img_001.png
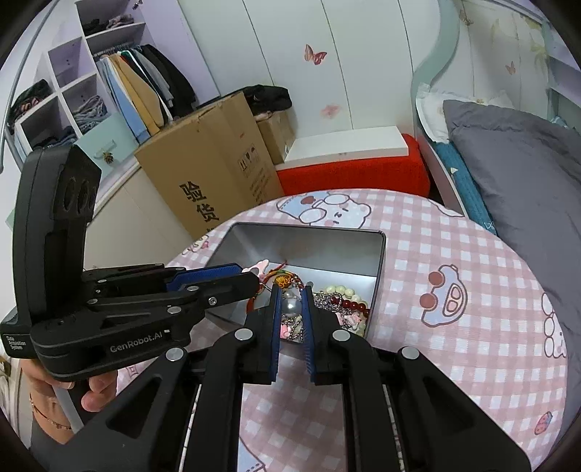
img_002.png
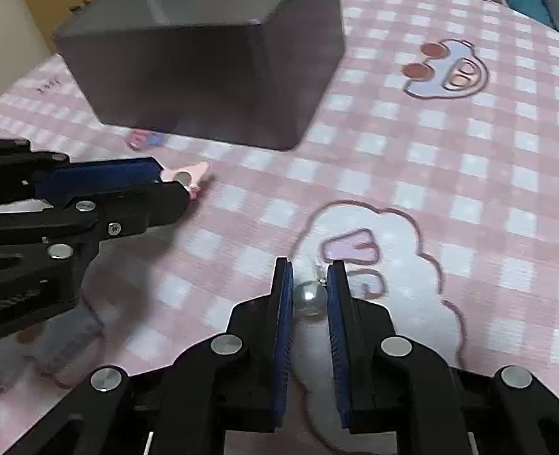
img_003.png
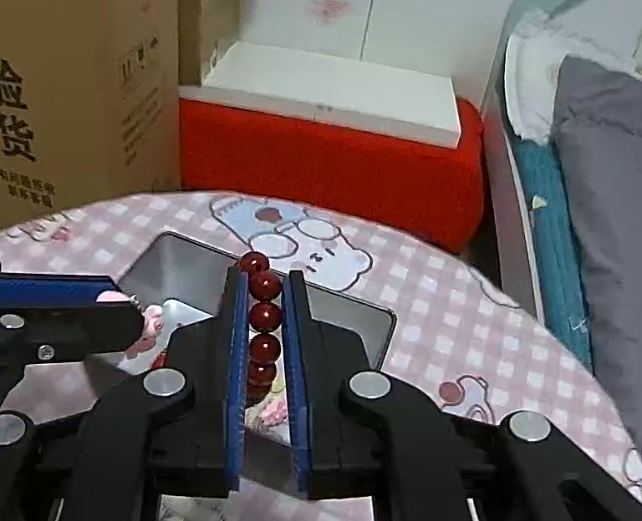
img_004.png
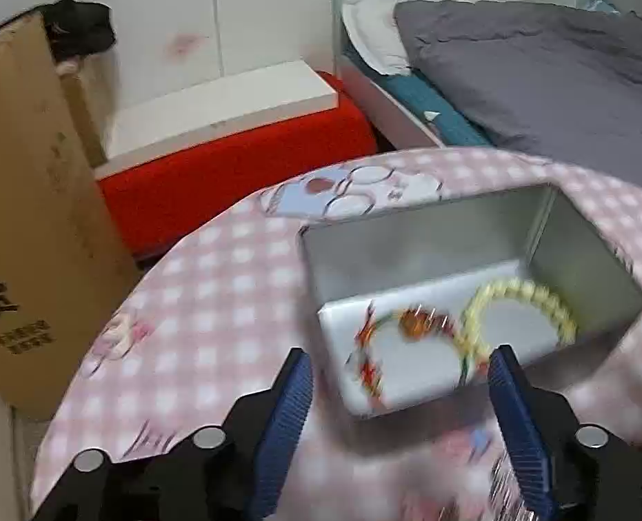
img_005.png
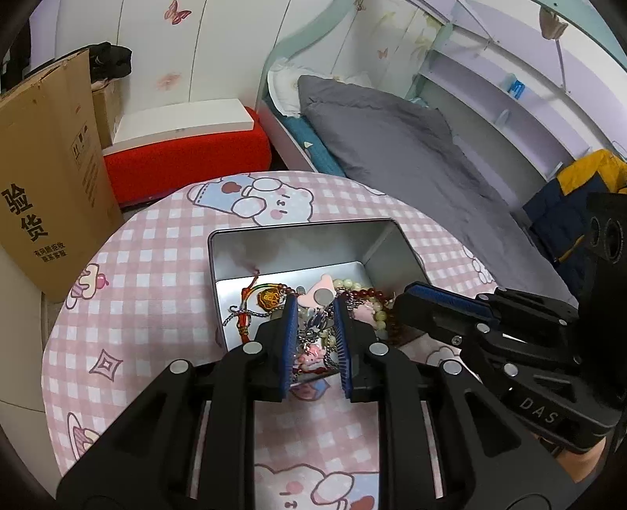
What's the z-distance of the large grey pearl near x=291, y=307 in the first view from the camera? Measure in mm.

About 193 millimetres.

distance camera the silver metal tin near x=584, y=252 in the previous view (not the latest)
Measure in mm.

Estimated at 189 millimetres.

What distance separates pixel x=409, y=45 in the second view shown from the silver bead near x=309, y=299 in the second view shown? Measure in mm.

roughly 168 millimetres

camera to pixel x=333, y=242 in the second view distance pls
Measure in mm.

The depth is 148 millimetres.

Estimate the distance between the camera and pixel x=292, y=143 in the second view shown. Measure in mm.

It's about 177 millimetres away.

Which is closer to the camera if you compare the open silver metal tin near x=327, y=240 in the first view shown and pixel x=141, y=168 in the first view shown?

Pretty sure it's the open silver metal tin near x=327, y=240 in the first view shown.

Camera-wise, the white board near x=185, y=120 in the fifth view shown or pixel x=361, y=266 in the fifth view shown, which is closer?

I'd say pixel x=361, y=266 in the fifth view shown.

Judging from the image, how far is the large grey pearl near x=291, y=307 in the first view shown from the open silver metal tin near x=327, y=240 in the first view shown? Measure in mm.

approx 67 millimetres

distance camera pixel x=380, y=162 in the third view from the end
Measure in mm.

Roughly 1171 millimetres from the viewpoint.

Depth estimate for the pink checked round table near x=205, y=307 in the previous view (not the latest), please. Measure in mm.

Its depth is about 250 millimetres.

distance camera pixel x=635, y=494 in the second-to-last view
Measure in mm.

50 millimetres or so.

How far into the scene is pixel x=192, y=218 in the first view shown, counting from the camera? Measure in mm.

Roughly 986 millimetres from the viewpoint.

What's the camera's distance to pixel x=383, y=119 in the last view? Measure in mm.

About 1020 millimetres from the camera.

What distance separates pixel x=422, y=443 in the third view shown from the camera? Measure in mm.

Approximately 68 millimetres.

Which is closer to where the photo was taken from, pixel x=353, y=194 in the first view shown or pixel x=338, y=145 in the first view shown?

I'd say pixel x=353, y=194 in the first view shown.

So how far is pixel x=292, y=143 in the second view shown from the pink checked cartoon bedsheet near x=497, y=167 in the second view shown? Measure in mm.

94 millimetres or so.

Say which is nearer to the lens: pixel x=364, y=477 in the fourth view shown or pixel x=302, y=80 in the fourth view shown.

Looks like pixel x=364, y=477 in the fourth view shown.

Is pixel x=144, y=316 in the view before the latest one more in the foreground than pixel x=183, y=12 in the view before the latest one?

yes

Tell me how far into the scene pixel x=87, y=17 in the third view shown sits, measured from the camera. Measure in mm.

It's about 656 millimetres away.

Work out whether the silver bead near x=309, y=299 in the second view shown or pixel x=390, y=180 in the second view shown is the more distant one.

Pixel x=390, y=180 in the second view shown, I'd say.

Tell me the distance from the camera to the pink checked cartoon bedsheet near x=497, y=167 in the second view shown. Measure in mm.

That's 150 millimetres.

